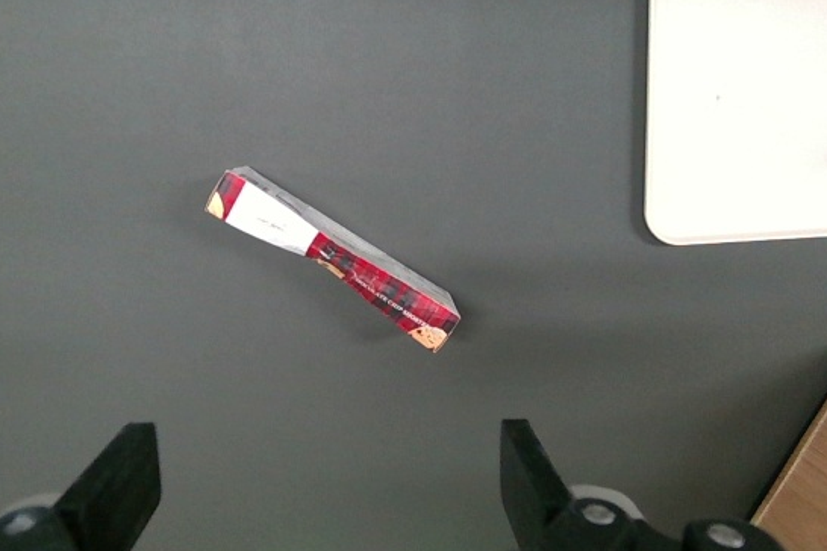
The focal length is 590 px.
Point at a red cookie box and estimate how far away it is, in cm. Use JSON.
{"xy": [332, 262], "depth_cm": 49.4}
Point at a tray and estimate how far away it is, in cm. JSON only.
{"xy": [742, 91], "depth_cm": 53.9}
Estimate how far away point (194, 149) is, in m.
0.57
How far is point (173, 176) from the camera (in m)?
0.57
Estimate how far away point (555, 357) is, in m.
0.60
